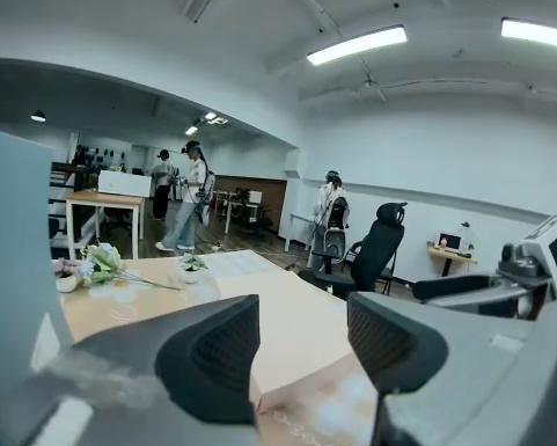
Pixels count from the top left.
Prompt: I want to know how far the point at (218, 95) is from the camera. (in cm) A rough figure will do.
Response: 220 cm or so.

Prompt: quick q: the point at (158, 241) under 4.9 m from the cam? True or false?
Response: True

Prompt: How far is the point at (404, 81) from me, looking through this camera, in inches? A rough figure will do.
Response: About 65 in.

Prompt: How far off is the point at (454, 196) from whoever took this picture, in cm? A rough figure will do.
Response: Estimated at 165 cm.

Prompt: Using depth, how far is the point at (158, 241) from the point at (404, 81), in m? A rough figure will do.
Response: My estimate is 4.43 m.

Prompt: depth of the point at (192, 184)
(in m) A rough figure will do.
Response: It's about 2.34 m away.

